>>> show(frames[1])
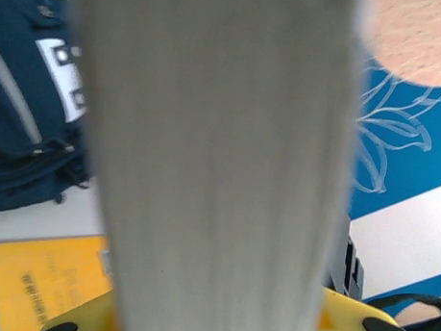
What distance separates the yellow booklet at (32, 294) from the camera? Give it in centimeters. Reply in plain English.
The depth of the yellow booklet at (32, 294) is 37.3 cm.

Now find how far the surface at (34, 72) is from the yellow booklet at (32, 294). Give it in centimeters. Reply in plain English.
The distance separating the yellow booklet at (32, 294) and the surface at (34, 72) is roughly 23.4 cm.

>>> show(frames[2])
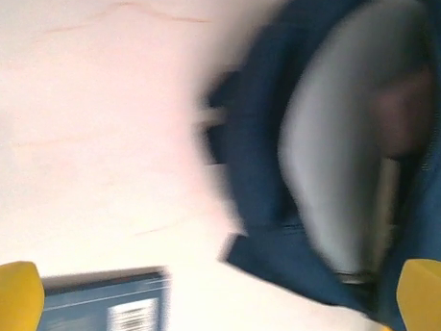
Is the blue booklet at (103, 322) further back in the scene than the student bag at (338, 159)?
no

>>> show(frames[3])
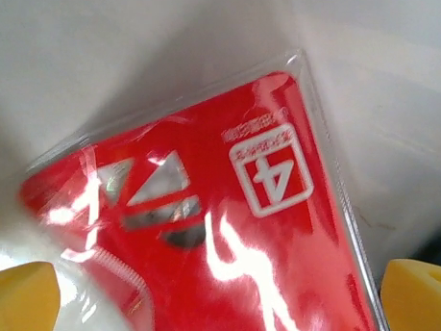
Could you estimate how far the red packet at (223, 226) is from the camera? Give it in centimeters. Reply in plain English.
The red packet at (223, 226) lies at roughly 10.6 cm from the camera.

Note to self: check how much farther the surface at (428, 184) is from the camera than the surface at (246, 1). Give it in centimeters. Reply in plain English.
In this image, the surface at (428, 184) is behind the surface at (246, 1) by roughly 12.9 cm.

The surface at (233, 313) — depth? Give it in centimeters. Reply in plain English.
Measured from the camera, the surface at (233, 313) is 11.7 cm away.

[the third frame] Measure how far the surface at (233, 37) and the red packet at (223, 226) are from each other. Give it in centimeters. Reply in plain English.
The Euclidean distance from the surface at (233, 37) to the red packet at (223, 226) measures 5.4 cm.

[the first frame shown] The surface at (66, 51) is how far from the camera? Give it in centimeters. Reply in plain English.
The image puts the surface at (66, 51) at a depth of 48.8 cm.

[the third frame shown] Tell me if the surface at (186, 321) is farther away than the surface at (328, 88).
no

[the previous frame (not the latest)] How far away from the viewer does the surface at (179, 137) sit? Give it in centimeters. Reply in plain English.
The surface at (179, 137) appears at a camera distance of 29.2 cm.

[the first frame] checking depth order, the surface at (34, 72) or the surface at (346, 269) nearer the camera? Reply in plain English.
Depth-wise, of the surface at (34, 72) and the surface at (346, 269), the nearer is the surface at (346, 269).

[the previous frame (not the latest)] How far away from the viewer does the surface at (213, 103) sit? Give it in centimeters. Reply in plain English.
In camera coordinates, the surface at (213, 103) has a depth of 30.5 cm.

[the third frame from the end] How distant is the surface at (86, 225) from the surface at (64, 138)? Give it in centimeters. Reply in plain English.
Going straight from the surface at (64, 138) to the surface at (86, 225) covers 12.2 cm.

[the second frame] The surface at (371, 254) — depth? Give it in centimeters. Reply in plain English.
As far as I can tell, the surface at (371, 254) is 32.8 cm from the camera.

